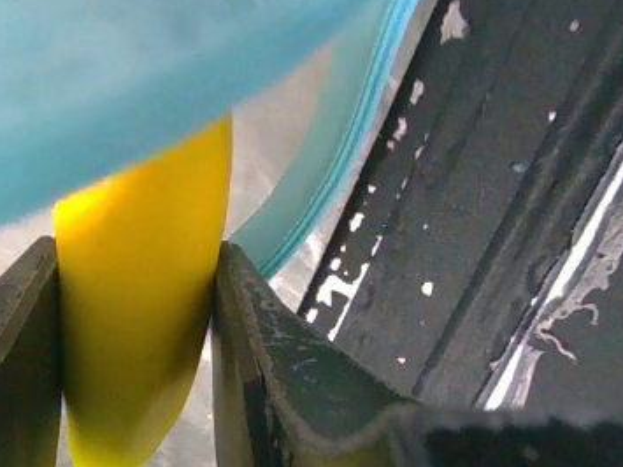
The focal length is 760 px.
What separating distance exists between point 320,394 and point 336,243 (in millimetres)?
147

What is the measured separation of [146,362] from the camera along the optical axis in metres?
0.131

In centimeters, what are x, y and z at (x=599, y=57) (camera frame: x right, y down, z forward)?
(7.4, -4.7, 21.0)

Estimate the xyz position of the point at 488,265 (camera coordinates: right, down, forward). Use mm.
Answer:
(49, 9, 230)

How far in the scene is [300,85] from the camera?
0.198 m

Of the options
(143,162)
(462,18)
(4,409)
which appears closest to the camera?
(4,409)

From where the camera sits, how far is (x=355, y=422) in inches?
2.76

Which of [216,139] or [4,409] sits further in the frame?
[216,139]

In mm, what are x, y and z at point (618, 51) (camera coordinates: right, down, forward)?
(79, -48, 210)

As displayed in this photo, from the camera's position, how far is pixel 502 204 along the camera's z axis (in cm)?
22.3

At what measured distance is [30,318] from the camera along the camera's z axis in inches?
3.85

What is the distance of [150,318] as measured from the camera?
0.126 meters

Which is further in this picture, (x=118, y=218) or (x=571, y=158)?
(x=571, y=158)

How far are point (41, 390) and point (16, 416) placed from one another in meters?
0.019

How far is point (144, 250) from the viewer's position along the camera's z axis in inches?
4.69

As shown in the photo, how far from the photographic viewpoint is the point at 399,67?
206 mm

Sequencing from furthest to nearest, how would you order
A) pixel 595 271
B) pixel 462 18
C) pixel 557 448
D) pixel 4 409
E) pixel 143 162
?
pixel 595 271 → pixel 462 18 → pixel 143 162 → pixel 4 409 → pixel 557 448

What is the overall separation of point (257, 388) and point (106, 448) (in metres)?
0.071

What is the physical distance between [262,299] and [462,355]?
14.1 centimetres

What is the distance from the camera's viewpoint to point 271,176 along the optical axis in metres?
0.213

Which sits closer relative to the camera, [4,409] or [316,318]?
[4,409]

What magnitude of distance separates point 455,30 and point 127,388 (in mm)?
128

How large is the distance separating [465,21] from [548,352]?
0.100 meters
